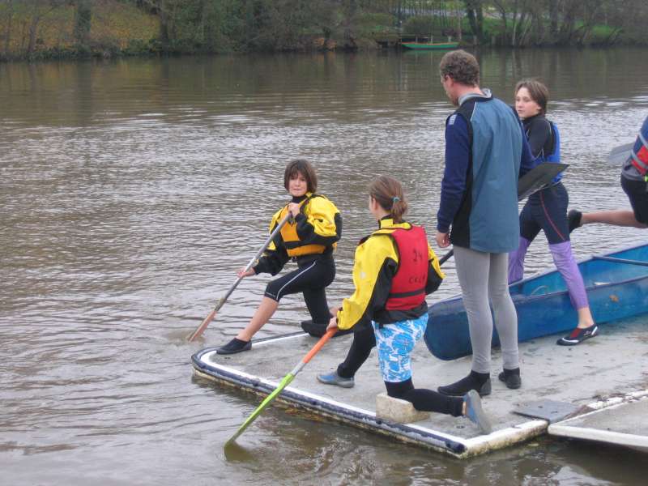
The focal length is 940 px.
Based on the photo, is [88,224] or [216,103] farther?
[216,103]

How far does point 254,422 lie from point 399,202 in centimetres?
155

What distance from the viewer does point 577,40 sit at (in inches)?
2303

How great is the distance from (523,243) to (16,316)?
3911mm

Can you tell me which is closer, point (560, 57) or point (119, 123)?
point (119, 123)

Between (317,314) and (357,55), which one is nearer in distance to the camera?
(317,314)

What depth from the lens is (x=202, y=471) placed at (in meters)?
4.75

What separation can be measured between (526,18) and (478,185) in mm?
59127

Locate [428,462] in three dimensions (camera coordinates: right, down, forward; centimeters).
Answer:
(53, 110, 473)

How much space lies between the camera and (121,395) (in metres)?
5.77

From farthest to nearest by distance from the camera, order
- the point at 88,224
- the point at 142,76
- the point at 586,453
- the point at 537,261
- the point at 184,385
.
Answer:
the point at 142,76 > the point at 88,224 > the point at 537,261 > the point at 184,385 > the point at 586,453

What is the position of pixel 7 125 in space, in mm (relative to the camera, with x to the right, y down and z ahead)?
(-6417, -2391, 19141)

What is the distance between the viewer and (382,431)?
4.98 meters

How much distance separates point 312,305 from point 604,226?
15.8ft

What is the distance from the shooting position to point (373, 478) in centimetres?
461

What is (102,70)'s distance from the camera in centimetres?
3756

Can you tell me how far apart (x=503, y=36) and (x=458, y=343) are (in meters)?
56.0

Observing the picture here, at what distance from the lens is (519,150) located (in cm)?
507

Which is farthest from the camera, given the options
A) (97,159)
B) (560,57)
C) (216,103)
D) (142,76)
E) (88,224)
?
(560,57)

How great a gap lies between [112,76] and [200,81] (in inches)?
156

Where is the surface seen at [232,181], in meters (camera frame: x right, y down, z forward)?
(-1.27, -0.84, 12.99)

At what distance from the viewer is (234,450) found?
4.99 metres

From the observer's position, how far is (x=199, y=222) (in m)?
10.6
